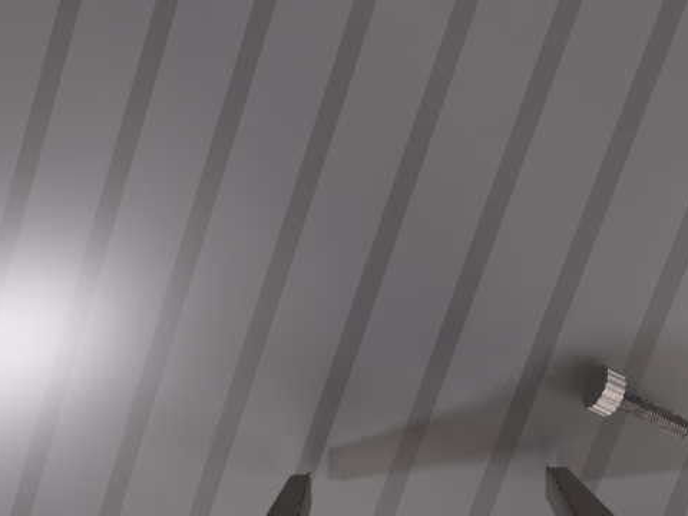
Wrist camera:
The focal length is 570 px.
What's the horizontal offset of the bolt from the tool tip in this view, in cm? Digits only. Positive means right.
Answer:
4.4
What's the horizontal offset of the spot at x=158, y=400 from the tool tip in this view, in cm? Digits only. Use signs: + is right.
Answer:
-7.3
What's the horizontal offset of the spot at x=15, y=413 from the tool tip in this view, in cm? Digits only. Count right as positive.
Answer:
-11.4
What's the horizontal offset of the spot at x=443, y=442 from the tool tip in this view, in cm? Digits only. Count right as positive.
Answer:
0.5
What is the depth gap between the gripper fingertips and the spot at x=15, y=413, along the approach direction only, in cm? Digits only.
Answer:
1.4
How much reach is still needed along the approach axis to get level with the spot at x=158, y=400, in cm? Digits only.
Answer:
1.2
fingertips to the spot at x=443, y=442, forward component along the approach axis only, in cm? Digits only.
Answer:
0.7
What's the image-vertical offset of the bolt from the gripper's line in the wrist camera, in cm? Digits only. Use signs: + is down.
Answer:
-2.6
